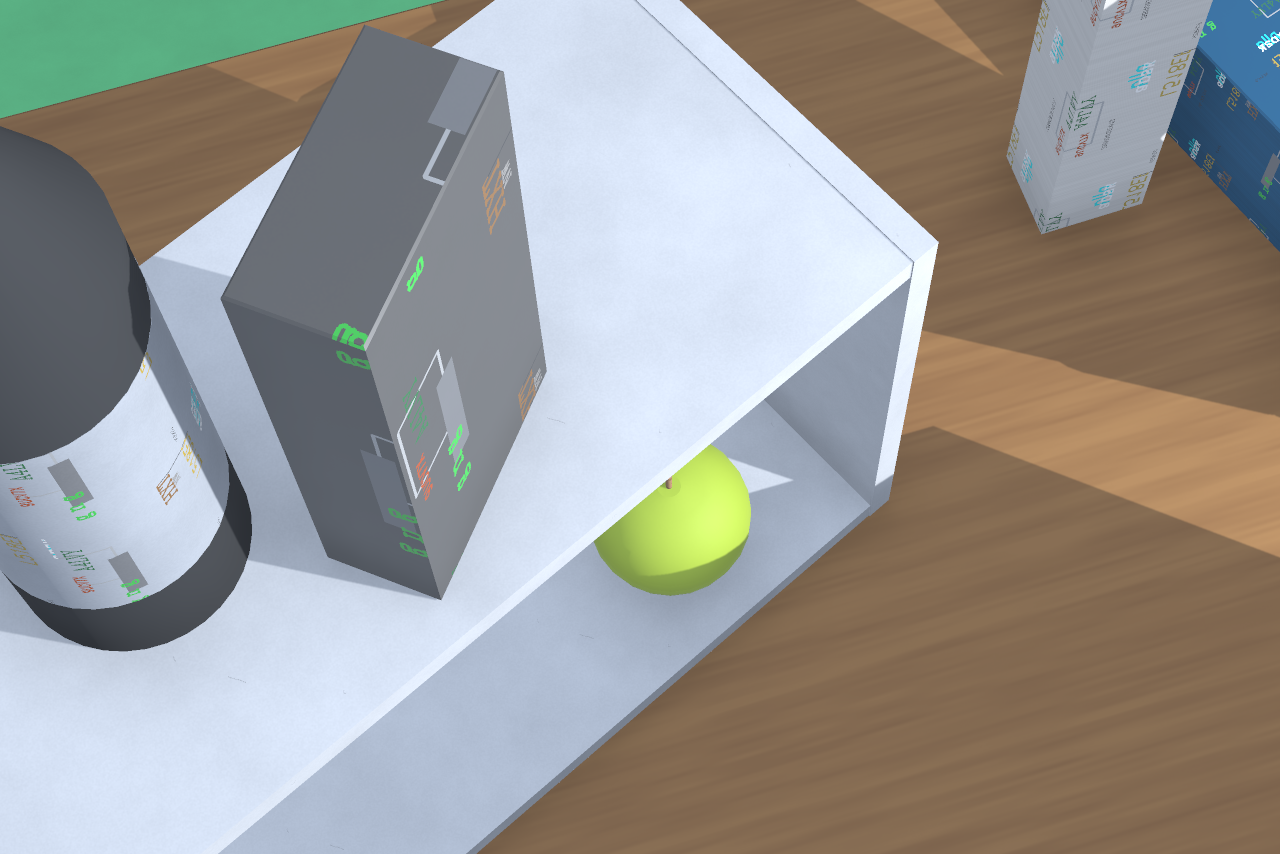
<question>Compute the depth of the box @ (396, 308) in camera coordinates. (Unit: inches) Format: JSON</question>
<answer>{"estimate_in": 23.0}</answer>
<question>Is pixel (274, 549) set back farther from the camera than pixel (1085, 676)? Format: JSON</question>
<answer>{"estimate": false}</answer>
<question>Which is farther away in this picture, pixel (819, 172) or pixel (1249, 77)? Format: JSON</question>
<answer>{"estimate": "pixel (1249, 77)"}</answer>
